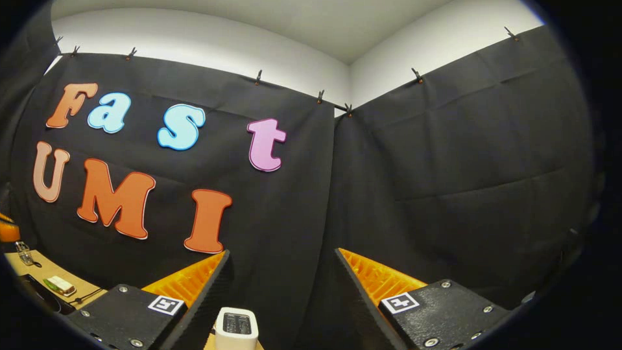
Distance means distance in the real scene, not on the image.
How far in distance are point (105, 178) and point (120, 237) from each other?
266mm

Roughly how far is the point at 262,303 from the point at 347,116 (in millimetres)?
1148

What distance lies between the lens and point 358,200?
89.0 cm

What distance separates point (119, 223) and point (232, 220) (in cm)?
46.6

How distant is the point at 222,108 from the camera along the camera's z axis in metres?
0.793

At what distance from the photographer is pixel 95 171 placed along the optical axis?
19.32 inches

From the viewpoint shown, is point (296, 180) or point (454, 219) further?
point (296, 180)

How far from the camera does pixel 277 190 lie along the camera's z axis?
872mm

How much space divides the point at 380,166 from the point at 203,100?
807mm

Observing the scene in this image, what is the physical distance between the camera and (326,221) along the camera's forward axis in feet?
3.131

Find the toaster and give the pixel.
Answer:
(236, 331)

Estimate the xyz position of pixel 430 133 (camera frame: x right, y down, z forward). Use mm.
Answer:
(474, -178, 728)

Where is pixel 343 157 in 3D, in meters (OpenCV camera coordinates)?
(0.159, -0.095, 1.023)

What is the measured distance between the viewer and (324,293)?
803 millimetres

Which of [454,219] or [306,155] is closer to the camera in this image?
[454,219]

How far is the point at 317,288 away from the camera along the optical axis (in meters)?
0.835

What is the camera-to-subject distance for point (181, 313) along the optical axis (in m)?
0.057
